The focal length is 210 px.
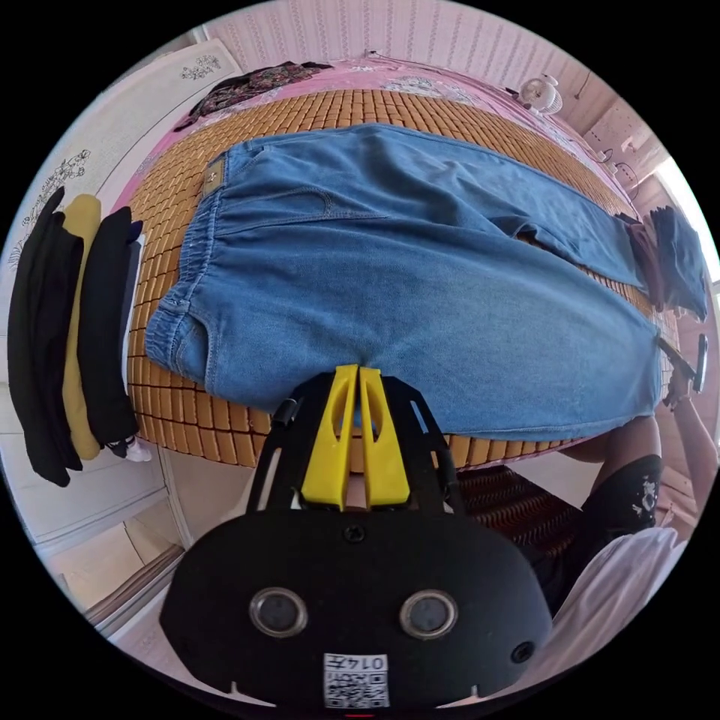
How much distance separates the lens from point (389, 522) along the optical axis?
0.05 m

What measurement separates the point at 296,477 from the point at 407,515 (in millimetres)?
38

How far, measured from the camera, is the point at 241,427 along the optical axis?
21.0cm

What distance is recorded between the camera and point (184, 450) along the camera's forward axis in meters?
0.21

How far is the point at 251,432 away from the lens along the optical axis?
210 millimetres

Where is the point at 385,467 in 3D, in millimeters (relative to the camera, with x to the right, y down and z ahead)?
(9, 36, 70)

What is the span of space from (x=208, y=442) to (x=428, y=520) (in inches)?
10.64

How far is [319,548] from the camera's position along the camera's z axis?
4.2cm

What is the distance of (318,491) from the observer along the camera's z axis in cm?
6.2

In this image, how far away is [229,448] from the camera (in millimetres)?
210

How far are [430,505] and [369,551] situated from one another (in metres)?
0.03

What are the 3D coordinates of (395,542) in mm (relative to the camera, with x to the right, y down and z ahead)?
(9, 46, 43)

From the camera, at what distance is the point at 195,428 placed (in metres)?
0.21

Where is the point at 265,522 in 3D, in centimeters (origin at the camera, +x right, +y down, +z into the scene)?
(-2.7, 4.3, 4.6)

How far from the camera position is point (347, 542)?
0.04 metres
